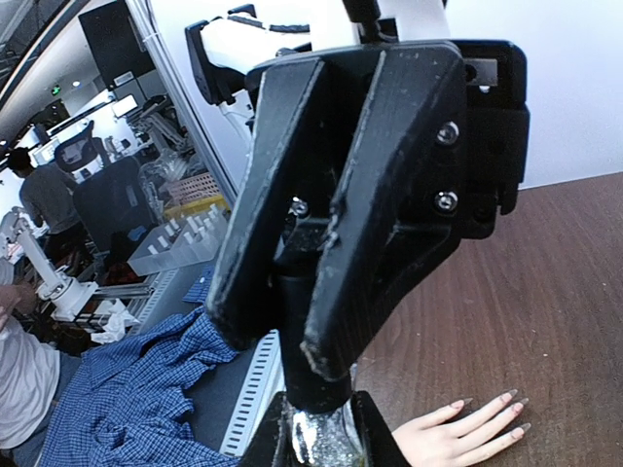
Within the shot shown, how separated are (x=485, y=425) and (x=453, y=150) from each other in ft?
1.04

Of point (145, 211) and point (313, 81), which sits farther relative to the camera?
point (145, 211)

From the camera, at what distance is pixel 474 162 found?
0.10m

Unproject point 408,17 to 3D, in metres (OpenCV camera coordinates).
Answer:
(0.031, -0.072, 0.093)

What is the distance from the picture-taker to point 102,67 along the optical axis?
2.042 feet

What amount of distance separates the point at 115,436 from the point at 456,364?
46.1 cm

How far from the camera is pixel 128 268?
1.15 metres

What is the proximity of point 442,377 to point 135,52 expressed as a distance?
919 mm

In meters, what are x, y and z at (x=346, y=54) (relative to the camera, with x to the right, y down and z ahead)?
(0.008, -0.049, 0.083)

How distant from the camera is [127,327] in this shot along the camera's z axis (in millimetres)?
651

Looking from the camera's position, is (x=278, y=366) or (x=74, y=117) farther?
(x=74, y=117)

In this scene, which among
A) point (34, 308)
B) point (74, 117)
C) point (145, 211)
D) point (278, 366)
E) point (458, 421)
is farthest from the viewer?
point (74, 117)

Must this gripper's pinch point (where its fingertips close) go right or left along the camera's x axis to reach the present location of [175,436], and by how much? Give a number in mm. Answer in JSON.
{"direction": "left", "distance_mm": 190}

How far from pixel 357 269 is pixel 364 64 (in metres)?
0.06

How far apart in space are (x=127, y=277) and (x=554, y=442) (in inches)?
52.08

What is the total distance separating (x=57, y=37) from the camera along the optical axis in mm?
2799

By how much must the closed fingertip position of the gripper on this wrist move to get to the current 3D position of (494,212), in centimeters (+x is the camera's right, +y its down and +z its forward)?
(5.9, -6.1, 1.0)

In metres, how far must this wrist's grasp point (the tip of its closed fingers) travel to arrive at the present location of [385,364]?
0.35

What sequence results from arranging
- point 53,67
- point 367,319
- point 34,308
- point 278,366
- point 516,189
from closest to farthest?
1. point 367,319
2. point 516,189
3. point 278,366
4. point 34,308
5. point 53,67

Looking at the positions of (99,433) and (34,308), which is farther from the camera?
(34,308)

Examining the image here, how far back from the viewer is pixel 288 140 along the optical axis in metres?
0.07

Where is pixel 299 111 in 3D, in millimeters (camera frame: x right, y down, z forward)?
(-4, -28, 75)

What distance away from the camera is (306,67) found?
0.08 metres

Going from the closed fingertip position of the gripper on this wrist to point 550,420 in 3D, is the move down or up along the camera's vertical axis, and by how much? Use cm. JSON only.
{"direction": "down", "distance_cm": 15.1}

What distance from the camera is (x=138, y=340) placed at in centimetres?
52.9

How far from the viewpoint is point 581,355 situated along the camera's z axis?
29.0 centimetres

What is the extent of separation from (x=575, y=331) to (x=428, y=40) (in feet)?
1.37
